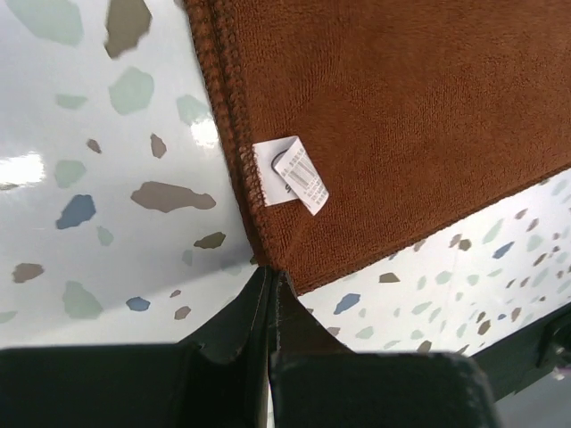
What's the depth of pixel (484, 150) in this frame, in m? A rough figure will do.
It's about 0.19 metres away.
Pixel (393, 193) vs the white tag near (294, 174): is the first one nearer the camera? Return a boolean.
false
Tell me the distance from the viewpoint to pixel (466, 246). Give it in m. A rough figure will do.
It's 0.23 metres away.
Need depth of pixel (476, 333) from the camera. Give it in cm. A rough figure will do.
About 30 centimetres.
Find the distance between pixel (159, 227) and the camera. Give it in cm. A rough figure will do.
14 centimetres from the camera.
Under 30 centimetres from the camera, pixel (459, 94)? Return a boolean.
true
